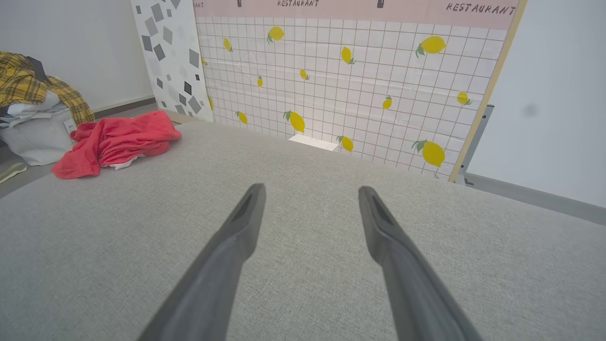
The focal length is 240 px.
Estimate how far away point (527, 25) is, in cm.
66.7
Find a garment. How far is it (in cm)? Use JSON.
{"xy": [114, 140], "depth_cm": 40.8}
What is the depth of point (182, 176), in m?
0.394
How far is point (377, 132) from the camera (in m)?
0.922
